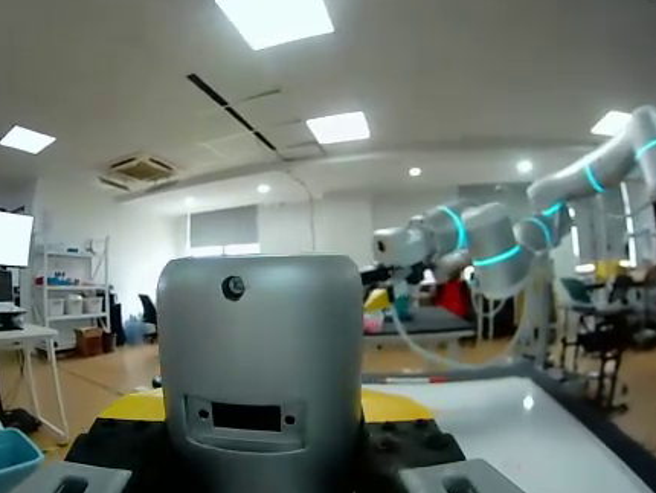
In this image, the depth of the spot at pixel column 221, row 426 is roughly 2.5 inches.
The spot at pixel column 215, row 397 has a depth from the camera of 2.5 inches.
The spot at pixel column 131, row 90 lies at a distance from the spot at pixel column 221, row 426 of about 114.7 inches.
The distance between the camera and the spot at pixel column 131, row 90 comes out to 83.1 inches.
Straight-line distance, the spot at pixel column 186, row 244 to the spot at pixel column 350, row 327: 244.4 inches.
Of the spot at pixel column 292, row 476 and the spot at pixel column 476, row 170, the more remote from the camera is the spot at pixel column 476, row 170.
